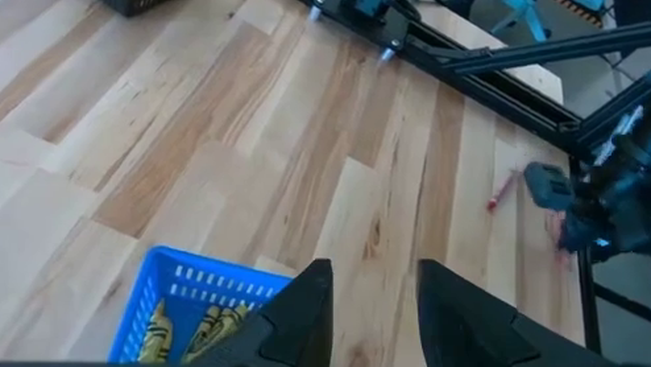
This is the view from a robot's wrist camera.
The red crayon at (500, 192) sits 519 millimeters from the camera.
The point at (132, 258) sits 320 millimeters from the camera.
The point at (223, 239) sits 354 millimeters from the camera.
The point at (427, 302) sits 90 millimeters from the camera.
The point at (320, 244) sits 386 millimeters from the camera.
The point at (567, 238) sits 473 millimeters from the camera.
